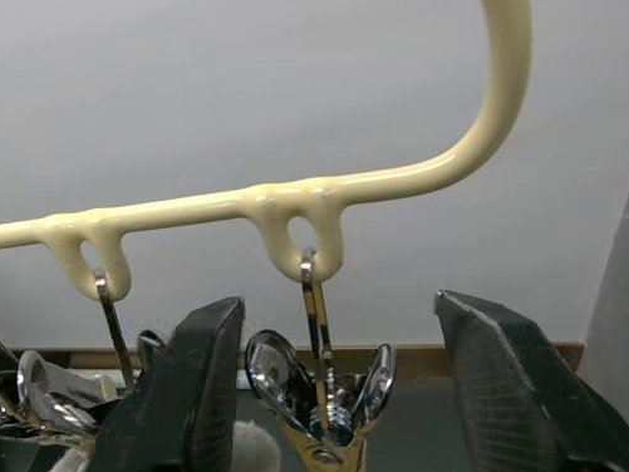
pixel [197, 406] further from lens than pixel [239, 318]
no
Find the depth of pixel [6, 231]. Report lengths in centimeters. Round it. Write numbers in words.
thirteen centimetres
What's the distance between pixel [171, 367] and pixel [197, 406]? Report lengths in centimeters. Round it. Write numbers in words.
one centimetre
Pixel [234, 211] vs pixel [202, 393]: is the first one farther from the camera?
yes
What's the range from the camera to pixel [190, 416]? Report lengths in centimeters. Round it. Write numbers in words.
six centimetres
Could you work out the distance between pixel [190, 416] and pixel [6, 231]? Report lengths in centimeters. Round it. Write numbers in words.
ten centimetres
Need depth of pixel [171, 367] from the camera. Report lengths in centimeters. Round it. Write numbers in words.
seven centimetres
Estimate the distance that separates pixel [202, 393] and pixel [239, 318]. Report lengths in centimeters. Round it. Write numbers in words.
three centimetres
